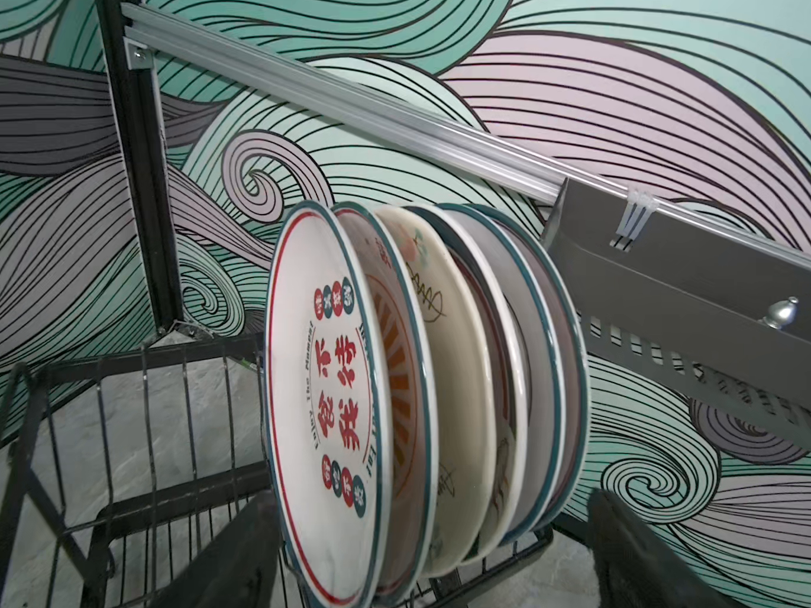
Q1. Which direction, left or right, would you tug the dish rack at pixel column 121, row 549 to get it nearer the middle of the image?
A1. right

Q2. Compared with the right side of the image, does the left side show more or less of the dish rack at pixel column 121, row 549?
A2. more

